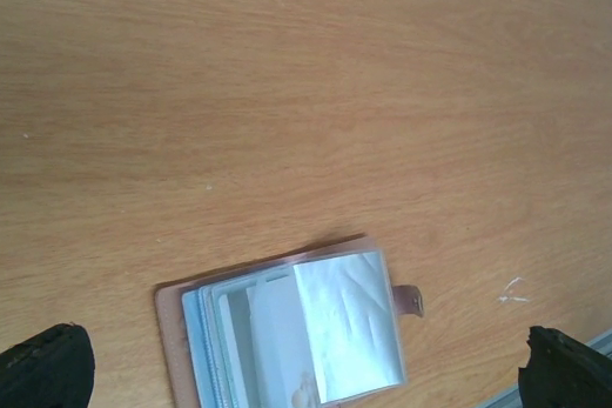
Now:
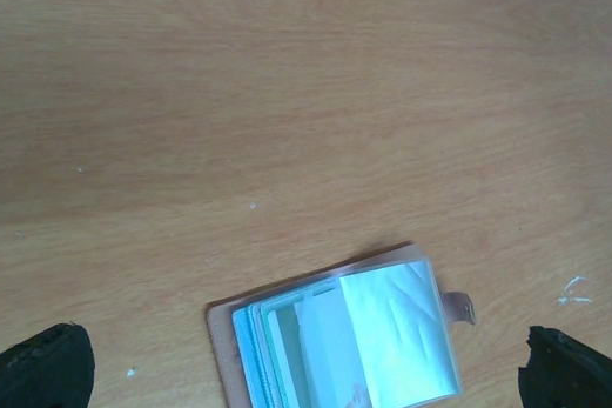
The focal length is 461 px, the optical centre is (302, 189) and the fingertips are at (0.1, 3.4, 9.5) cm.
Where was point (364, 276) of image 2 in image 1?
[318, 265]
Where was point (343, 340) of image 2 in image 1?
[294, 327]
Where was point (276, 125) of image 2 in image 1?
[237, 107]
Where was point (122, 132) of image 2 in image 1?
[75, 100]
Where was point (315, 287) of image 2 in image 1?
[268, 273]
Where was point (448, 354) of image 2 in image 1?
[395, 346]
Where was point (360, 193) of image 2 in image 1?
[317, 182]
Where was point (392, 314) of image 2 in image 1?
[344, 304]
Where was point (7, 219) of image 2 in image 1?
out of view
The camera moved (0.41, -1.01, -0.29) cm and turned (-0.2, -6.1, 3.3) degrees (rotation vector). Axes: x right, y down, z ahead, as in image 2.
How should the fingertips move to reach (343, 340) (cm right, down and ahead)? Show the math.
In image 1: (294, 327)
Lens distortion: small
Corrected for the turn = (294, 327) rotated by (0.2, 6.1, -3.3) degrees = (351, 325)
Shift in y = 325 - 340 = -15 px
Pixels from centre = 325 - 189 = 136 px
Depth = (focal length * move down - pixels from centre * move ahead) / shift = (461 * (-1.01) - 136 * (-0.29)) / (-15) = (-465.61 - (-39.44)) / (-15) = -426.17 / (-15) = 28.4 cm
Right of the camera = (x - centre x) * depth / focal length = (343 - 302) * 28.4 / 461 = 2.5 cm
Down from the camera = (y - centre y) * depth / focal length = (340 - 189) * 28.4 / 461 = 9.3 cm
From the fingertips = (right, down, depth) - fingertips = (2.5, 9.3, 28.4) - (0.1, 3.4, 9.5) = (2.4, 5.9, 18.9) cm
Between the fingers? no
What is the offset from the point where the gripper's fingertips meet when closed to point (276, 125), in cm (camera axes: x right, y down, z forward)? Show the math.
In image 1: (237, 107)
Lens distortion: small
Corrected for the turn = (237, 107) rotated by (0.2, 6.1, -3.3) degrees = (282, 109)
Shift in y = 109 - 125 = -16 px
Pixels from centre = 109 - 189 = -80 px
Depth = (focal length * move down - pixels from centre * move ahead) / shift = (461 * (-1.01) - (-80) * (-0.29)) / (-16) = (-465.61 - 23.2) / (-16) = -488.81 / (-16) = 30.6 cm
Right of the camera = (x - centre x) * depth / focal length = (276 - 302) * 30.6 / 461 = -1.7 cm
Down from the camera = (y - centre y) * depth / focal length = (125 - 189) * 30.6 / 461 = -4.2 cm
From the fingertips = (right, down, depth) - fingertips = (-1.7, -4.2, 30.6) - (0.1, 3.4, 9.5) = (-1.8, -7.6, 21.1) cm
Between the fingers? no
